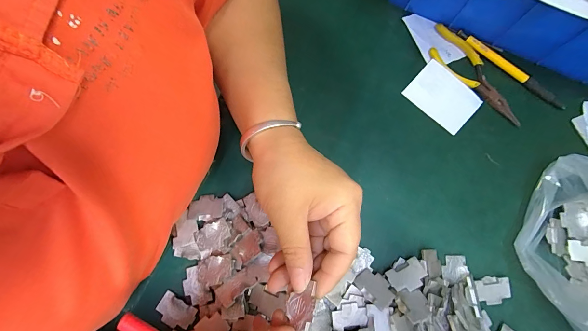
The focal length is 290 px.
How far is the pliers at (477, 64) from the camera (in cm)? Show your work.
Opposite edges: (428, 51), (520, 126)
Physical span parallel to the image plane ~ 13.5 cm
Span in pixels = sqrt((520 - 428)**2 + (126 - 51)**2) = 119 px
Distance from the camera = focal length * physical span / span in pixels = 290 * 13.5 / 119 = 32.9 cm
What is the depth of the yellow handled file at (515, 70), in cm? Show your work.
Opposite edges: (467, 36), (564, 108)
Physical span parallel to the image plane ~ 13.8 cm
Span in pixels = sqrt((564 - 467)**2 + (108 - 36)**2) = 121 px
Distance from the camera = focal length * physical span / span in pixels = 290 * 13.8 / 121 = 33.1 cm
